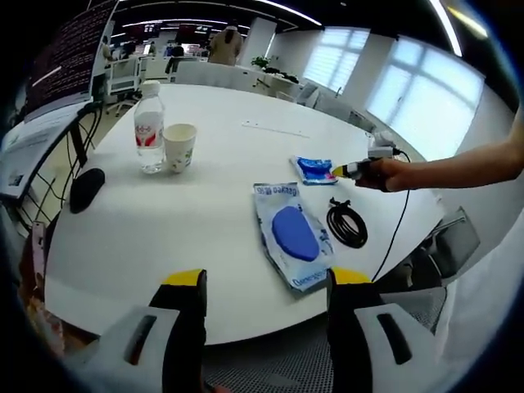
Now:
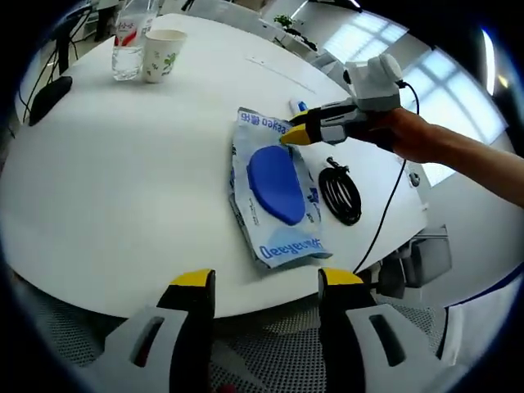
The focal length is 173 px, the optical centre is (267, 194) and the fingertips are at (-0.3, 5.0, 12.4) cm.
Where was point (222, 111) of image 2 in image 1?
[241, 188]
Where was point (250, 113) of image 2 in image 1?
[263, 186]
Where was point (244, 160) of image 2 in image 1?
[268, 224]
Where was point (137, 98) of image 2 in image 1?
[169, 188]
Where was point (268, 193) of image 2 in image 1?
[290, 244]
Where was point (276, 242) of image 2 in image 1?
[303, 275]
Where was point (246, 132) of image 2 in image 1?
[264, 202]
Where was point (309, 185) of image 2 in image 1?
[319, 228]
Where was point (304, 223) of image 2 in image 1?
[320, 257]
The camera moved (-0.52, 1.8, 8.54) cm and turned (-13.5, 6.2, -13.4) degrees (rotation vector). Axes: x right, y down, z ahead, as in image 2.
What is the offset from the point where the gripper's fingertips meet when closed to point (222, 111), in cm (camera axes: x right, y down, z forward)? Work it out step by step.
Match in image 1: (241, 188)
Lens distortion: too large to triangulate
Depth by eye ≈ 22.8 cm
Right of the camera ≈ -6.6 cm
Down from the camera ≈ -12.2 cm
From the fingertips = (right, down, depth) - fingertips = (-6.6, -12.2, 22.8) - (-0.3, 5.0, 12.4) = (-6.3, -17.2, 10.4) cm
Between the fingers? no
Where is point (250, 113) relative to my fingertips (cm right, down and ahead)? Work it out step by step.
Match in image 1: (263, 186)
Lens distortion: too large to triangulate
Depth by eye ≈ 22.4 cm
Right of the camera ≈ -2.4 cm
Down from the camera ≈ -11.5 cm
From the fingertips = (right, down, depth) - fingertips = (-2.4, -11.5, 22.4) - (-0.3, 5.0, 12.4) = (-2.1, -16.5, 10.0) cm
Between the fingers? no
